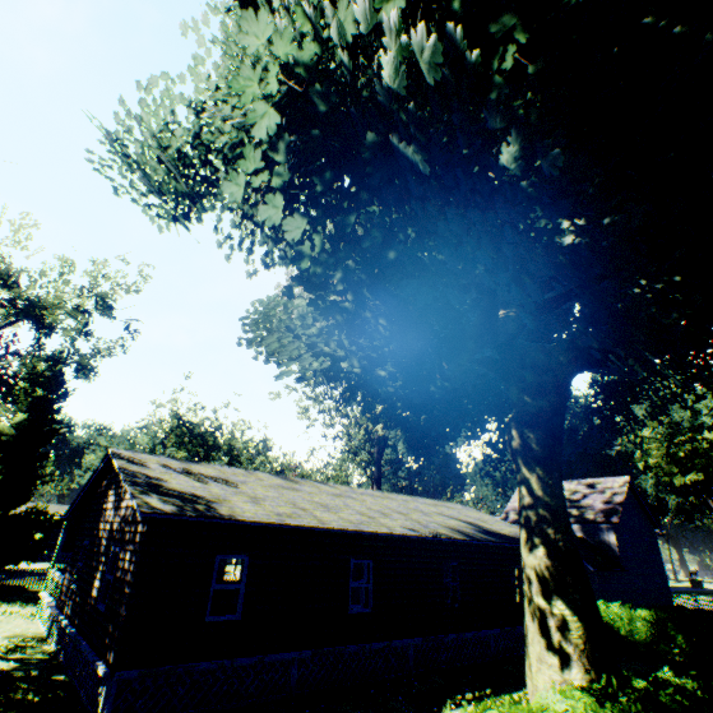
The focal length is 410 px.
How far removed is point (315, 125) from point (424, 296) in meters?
3.98

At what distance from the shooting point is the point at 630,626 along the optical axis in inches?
883

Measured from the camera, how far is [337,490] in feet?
64.6

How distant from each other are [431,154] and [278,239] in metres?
7.57

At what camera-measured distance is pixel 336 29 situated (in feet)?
16.3

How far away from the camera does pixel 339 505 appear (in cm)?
1649

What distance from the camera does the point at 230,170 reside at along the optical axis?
39.8ft

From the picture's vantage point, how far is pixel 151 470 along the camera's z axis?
13.6m

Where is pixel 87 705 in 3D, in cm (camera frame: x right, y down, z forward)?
(-672, 868, 1035)

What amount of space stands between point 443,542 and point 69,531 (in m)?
58.9

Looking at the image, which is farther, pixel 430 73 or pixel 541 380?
pixel 541 380

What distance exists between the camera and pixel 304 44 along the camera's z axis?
5840 mm

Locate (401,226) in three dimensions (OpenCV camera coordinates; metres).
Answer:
(0.81, -2.41, 7.45)

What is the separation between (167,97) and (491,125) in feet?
27.9

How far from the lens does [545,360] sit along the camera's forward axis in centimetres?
1395

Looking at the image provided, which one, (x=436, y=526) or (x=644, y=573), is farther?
(x=644, y=573)

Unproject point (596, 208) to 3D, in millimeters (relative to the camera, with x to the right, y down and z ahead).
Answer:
(5083, -3163, 8747)

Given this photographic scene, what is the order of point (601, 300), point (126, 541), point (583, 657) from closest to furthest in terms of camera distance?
point (601, 300) < point (583, 657) < point (126, 541)

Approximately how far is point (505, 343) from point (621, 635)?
20032 mm

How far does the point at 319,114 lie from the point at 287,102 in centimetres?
177

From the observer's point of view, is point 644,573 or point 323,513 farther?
point 644,573

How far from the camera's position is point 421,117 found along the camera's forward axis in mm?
4502

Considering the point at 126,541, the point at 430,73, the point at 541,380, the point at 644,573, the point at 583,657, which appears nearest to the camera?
the point at 430,73
